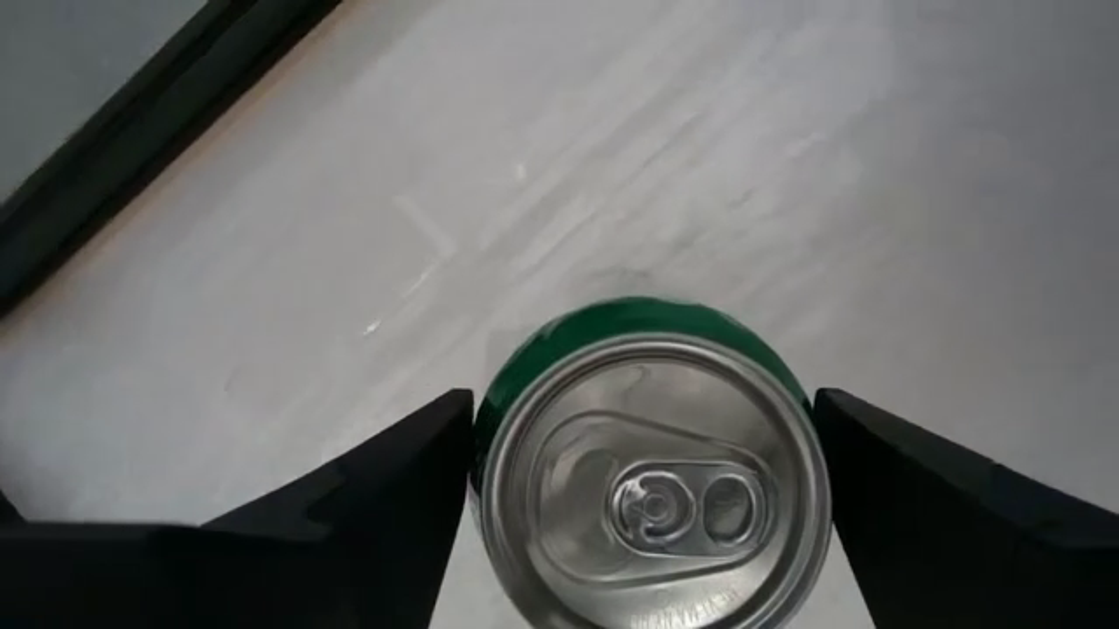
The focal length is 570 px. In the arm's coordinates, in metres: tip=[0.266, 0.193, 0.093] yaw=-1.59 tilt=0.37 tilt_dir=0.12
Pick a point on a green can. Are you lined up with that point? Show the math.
Green can: pixel (656, 472)
Spot straight below the gripper: (616, 418)
Error right in the image ≈ 0.006 m
Error up in the image ≈ -0.006 m
Image right, in the arm's axes = (cos(yaw), sin(yaw)) = (cos(-1.59), sin(-1.59)) = (-0.019, -1.000)
Image up, in the arm's axes = (-sin(yaw), cos(yaw)) = (1.000, -0.019)
Move = error right × image right + error up × image up = 0.006 × (-0.019, -1.000) + (-0.006) × (1.000, -0.019) = (-0.006, -0.006) m
Target = tip + move = (0.266, 0.193) + (-0.006, -0.006) = (0.260, 0.187) m
Distance to move = √((-0.006)² + (-0.006)²) = 0.008 m
Lined up (within 0.02 m)? 0.008 < 0.02, so yes
